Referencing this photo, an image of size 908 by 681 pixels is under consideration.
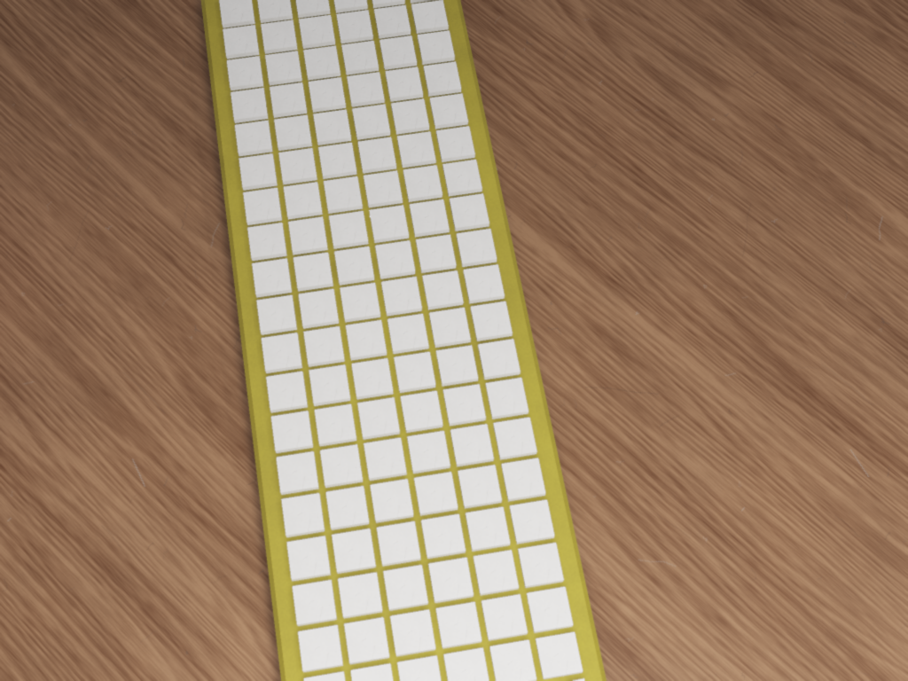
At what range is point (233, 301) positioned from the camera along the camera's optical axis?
2.065 ft

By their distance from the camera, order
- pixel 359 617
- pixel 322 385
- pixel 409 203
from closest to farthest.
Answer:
pixel 359 617
pixel 322 385
pixel 409 203

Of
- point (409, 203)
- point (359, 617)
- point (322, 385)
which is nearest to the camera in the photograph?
point (359, 617)

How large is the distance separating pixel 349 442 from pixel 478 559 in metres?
0.076

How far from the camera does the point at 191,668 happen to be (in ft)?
1.838

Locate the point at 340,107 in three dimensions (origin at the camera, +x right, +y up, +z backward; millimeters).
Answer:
(-55, 113, -656)

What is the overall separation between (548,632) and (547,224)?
19.9 cm

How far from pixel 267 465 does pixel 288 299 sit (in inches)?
3.10

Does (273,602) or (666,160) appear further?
(666,160)

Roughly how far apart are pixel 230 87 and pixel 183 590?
9.63 inches

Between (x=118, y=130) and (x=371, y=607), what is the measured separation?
275 millimetres

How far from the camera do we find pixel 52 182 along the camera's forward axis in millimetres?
655

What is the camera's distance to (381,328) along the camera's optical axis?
60.6 centimetres

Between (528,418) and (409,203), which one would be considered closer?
(528,418)

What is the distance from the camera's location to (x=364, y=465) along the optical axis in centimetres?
58.3

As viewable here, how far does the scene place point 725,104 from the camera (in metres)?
0.677

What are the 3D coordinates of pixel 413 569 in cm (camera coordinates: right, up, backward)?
(-1.7, -9.5, -56.1)

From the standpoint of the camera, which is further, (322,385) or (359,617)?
(322,385)

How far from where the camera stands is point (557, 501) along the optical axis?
57.7 cm

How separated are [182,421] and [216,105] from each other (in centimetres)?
16.0

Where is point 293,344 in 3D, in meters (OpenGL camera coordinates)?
(-0.072, -0.002, -0.602)

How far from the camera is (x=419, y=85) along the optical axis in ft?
2.164

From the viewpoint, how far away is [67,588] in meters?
0.573
